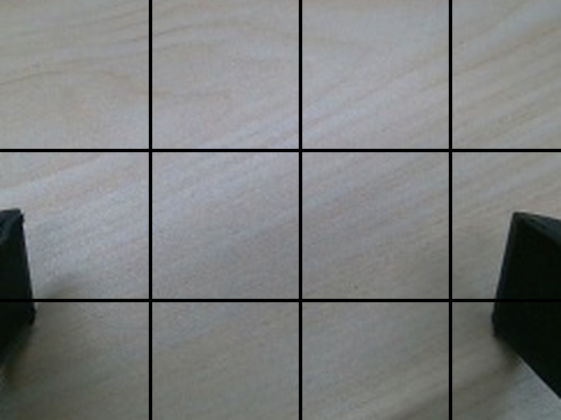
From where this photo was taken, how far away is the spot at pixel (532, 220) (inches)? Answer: ~3.3 in
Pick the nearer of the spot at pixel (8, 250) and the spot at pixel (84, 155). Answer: the spot at pixel (8, 250)
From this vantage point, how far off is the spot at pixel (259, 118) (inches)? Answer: ~4.7 in
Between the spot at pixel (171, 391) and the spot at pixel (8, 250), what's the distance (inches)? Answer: ~1.6 in
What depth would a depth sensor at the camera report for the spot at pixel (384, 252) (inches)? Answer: ~4.3 in
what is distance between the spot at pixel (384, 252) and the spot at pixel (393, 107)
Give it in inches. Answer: ~1.5 in
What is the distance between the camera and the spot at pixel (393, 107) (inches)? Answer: ~4.9 in
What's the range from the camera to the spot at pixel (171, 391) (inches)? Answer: ~3.6 in
